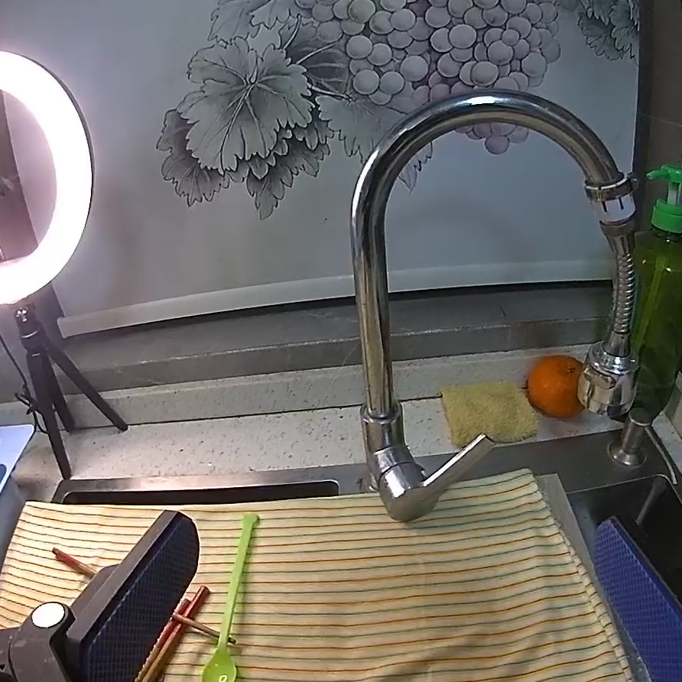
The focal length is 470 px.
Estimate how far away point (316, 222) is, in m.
0.488
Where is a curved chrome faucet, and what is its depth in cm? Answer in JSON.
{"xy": [373, 306], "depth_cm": 32.0}
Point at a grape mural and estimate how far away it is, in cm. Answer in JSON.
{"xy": [392, 1], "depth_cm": 35.2}
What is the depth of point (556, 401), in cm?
48.1
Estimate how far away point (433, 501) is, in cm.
36.7
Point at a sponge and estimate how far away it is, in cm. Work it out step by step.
Position in the image: (488, 414)
Edge pixels: (445, 416), (533, 409)
Span in the image = sqrt((533 - 445)**2 + (416 - 409)**2) = 88 px
Physical span ~ 9.5 cm
Depth = focal length * physical span / span in the image = 470 * 9.5 / 88 = 50.7 cm
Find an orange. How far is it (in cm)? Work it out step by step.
Position in the image: (553, 384)
Edge pixels: (553, 355), (555, 418)
Span in the image = sqrt((555 - 553)**2 + (418 - 355)**2) = 63 px
Physical span ~ 6.9 cm
Depth = focal length * physical span / span in the image = 470 * 6.9 / 63 = 51.5 cm
